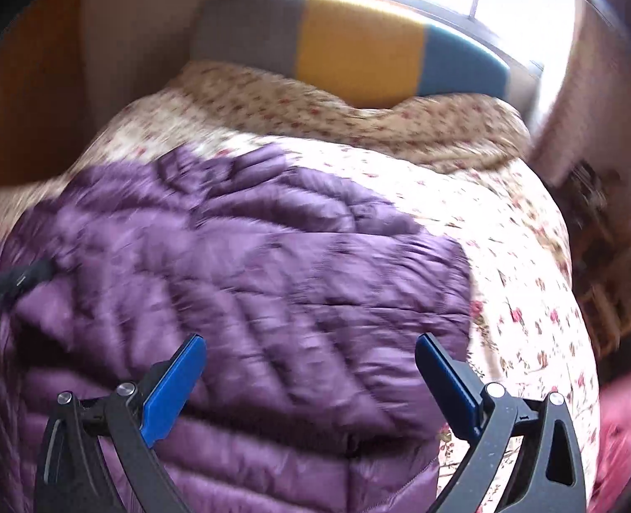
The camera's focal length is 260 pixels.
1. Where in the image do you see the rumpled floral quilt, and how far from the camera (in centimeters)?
x=351, y=116, 64.0 cm
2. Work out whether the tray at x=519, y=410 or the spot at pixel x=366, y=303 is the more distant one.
No tray in view, so I can't say.
